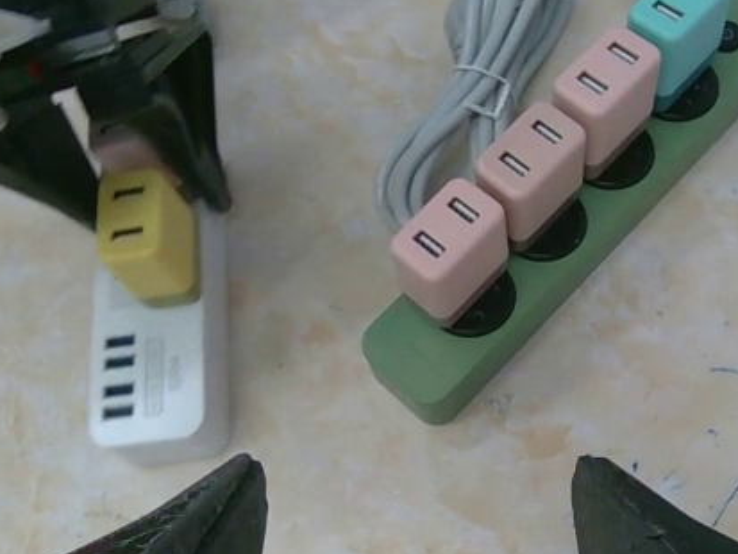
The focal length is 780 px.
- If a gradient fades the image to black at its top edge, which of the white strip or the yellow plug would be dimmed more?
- the yellow plug
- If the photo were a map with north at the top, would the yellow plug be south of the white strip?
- no
